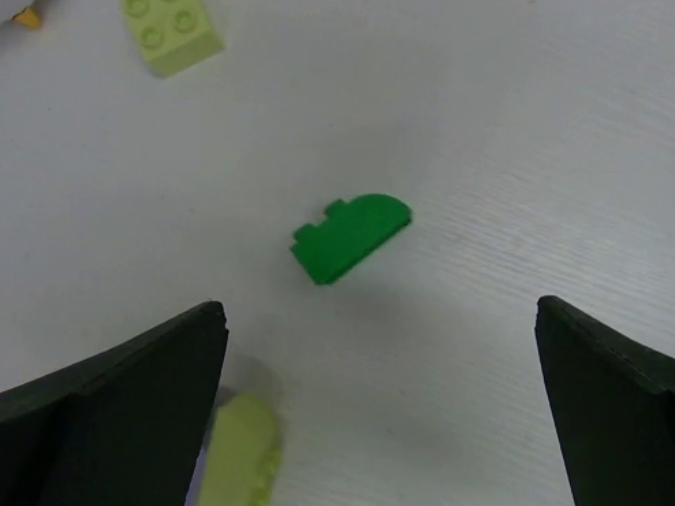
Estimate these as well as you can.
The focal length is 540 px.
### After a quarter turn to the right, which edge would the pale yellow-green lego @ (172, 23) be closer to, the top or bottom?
top

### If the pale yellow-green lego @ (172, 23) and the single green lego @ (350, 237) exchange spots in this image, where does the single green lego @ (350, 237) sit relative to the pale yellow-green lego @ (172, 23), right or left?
left

